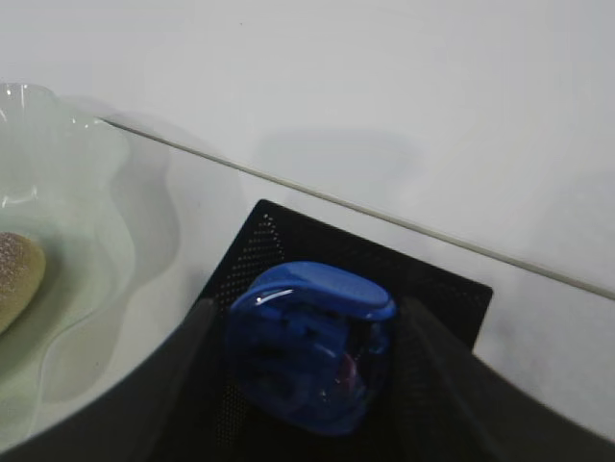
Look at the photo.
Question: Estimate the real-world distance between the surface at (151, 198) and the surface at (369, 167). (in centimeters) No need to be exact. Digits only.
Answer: 13

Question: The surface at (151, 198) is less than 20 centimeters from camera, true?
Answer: nope

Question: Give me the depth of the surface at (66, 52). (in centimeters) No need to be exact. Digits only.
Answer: 36

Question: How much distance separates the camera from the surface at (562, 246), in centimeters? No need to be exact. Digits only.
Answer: 24

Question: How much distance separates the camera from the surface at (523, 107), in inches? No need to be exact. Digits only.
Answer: 11

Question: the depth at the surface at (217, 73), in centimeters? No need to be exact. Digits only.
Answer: 33

